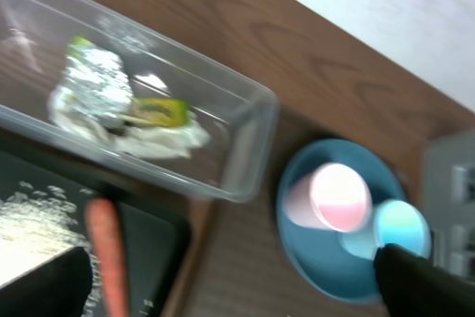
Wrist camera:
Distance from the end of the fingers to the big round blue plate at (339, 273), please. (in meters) My estimate: 0.363 meters.
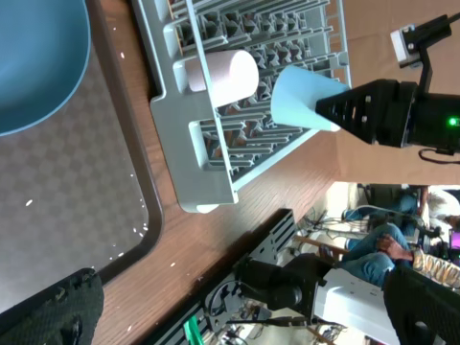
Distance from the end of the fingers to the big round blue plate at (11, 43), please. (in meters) My estimate: 0.312 meters.
